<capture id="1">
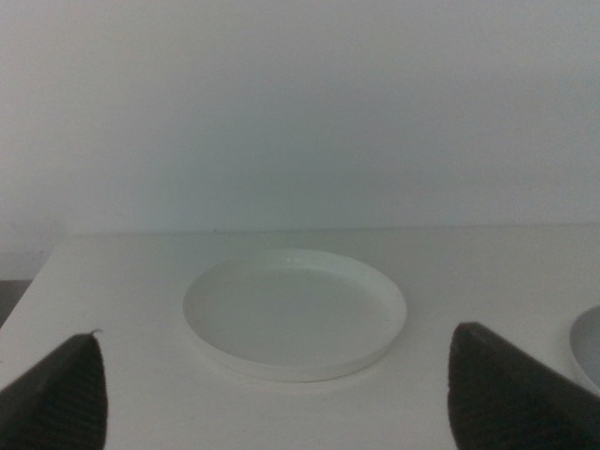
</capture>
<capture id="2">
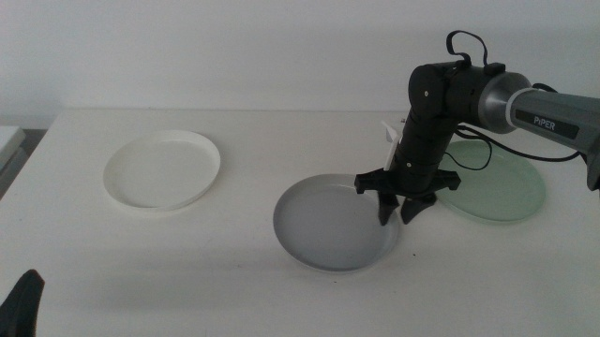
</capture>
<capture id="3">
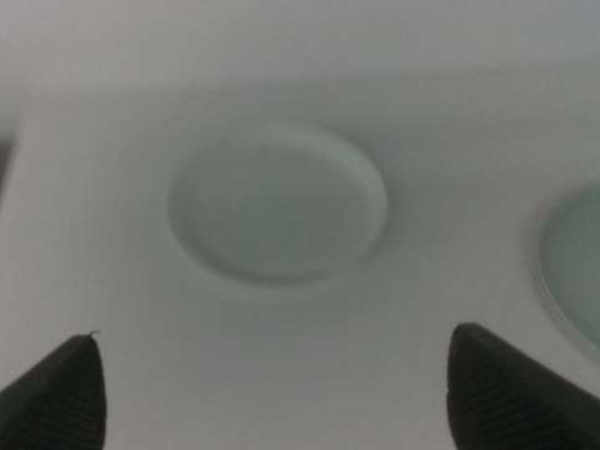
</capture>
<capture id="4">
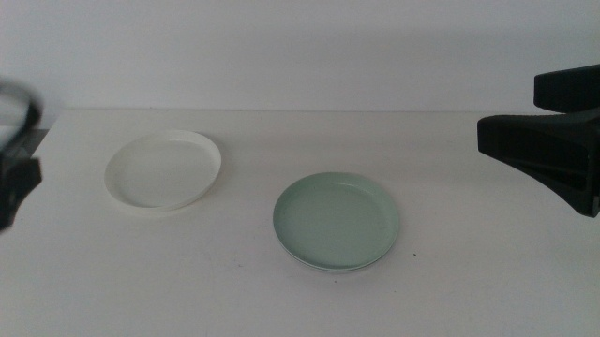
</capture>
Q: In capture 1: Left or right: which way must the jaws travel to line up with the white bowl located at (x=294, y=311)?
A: right
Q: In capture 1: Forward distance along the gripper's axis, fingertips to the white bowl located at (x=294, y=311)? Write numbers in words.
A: thirty-two centimetres
